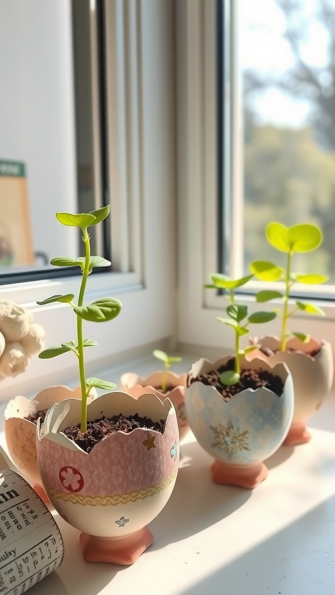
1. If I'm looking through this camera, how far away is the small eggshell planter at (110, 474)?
0.262 metres
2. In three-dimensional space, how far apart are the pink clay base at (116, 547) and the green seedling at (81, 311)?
0.089 metres
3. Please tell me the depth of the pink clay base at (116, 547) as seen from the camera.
0.279 metres
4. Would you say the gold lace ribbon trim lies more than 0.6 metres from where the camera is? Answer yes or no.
No
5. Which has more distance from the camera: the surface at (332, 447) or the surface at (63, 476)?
The surface at (332, 447)
